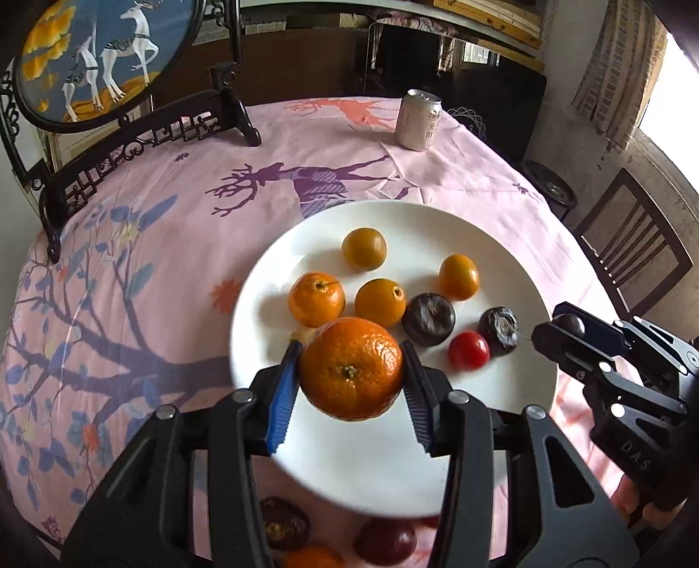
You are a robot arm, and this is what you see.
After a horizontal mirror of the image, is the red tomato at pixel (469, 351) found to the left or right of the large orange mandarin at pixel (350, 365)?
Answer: Left.
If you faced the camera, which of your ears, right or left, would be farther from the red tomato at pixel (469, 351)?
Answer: Right.
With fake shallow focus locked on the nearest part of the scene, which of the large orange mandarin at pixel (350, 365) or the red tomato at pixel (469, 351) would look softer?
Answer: The red tomato.
